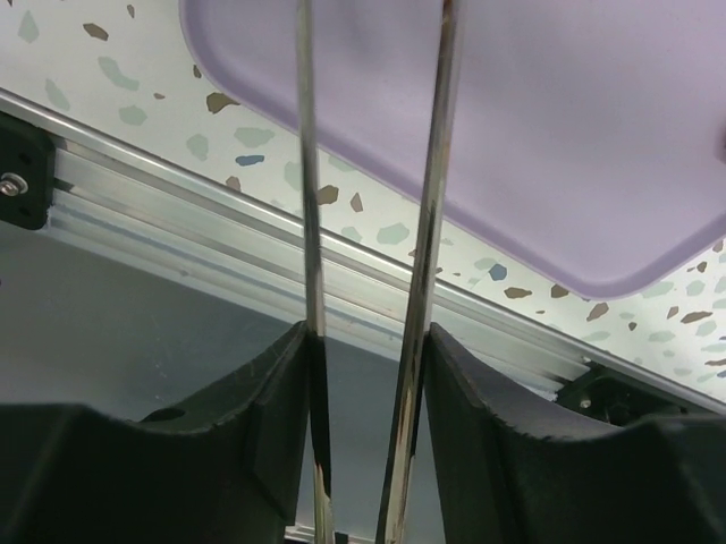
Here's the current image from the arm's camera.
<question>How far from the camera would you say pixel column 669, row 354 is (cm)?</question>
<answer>Around 36.1 centimeters.</answer>
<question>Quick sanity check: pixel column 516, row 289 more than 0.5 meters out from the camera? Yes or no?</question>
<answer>No.</answer>
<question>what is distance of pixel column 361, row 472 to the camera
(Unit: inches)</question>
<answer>Around 20.3 inches.</answer>
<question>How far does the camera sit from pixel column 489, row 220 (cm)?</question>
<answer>Around 26.9 centimeters.</answer>
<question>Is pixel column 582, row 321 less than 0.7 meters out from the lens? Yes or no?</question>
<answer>Yes.</answer>
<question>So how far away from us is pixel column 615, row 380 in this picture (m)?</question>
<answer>Around 0.379 meters.</answer>
